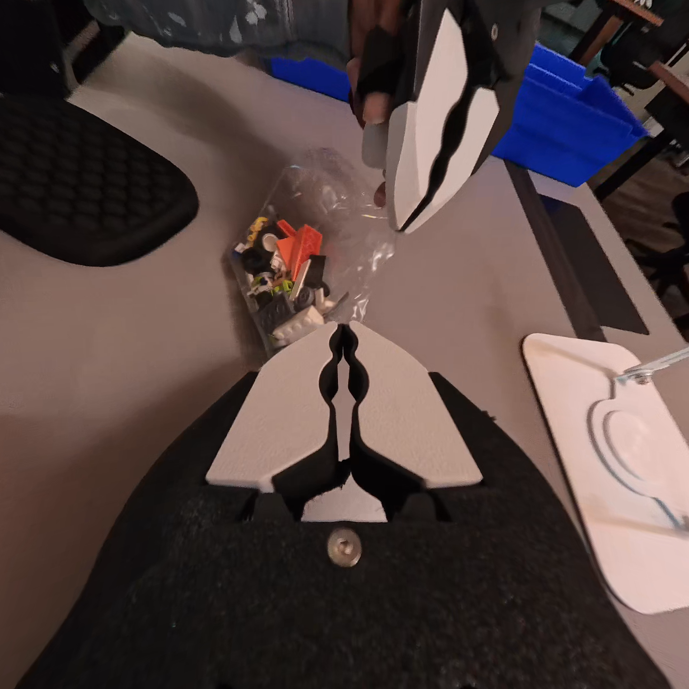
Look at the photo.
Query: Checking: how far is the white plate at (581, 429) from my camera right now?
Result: 266 mm.
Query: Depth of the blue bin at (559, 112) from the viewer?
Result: 424 mm.
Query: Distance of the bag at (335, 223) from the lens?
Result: 198 mm.
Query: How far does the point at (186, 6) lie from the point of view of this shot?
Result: 215 mm.
